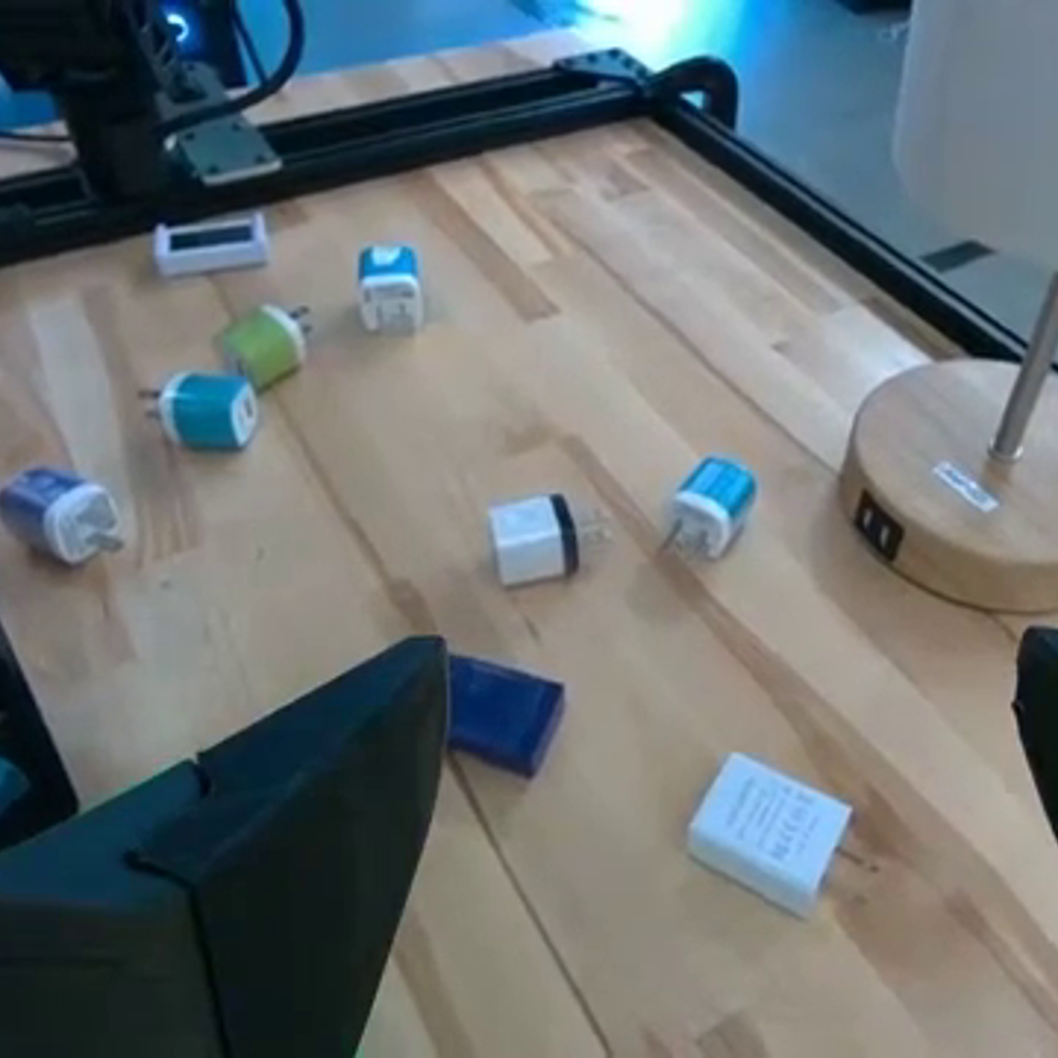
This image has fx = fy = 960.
To fit around the white block located at (765, 833), the fingers should spread 47 mm.
The dark blue block located at (501, 715) sits 354 mm from the camera.
